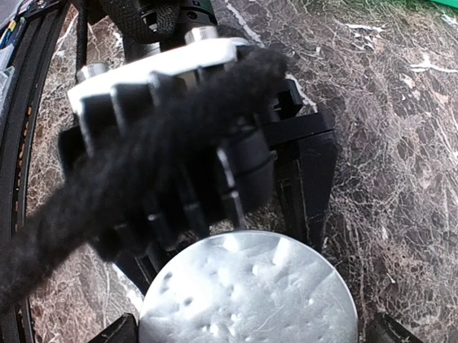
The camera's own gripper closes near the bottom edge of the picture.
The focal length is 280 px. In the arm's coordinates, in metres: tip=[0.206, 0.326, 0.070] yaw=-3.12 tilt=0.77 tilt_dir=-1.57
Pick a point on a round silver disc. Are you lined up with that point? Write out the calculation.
Round silver disc: at (248, 308)
Going straight down, the gripper lands at: (254, 333)
Error right in the image ~ -0.002 m
Error up in the image ~ 0.010 m
Image right, in the arm's axes = (cos(yaw), sin(yaw)) = (cos(-3.12), sin(-3.12)) = (-1.000, -0.022)
Image up, in the arm's axes = (-sin(yaw), cos(yaw)) = (0.022, -1.000)
Move = error right * image right + error up * image up = -0.002 * (-1.000, -0.022) + 0.010 * (0.022, -1.000) = (0.002, -0.010) m
New position = tip + move = (0.206, 0.326) + (0.002, -0.010) = (0.208, 0.316) m
Distance to move = sqrt(0.002**2 + (-0.010)**2) = 0.010 m
Lined up (within 0.02 m)? 0.010 < 0.02, so yes
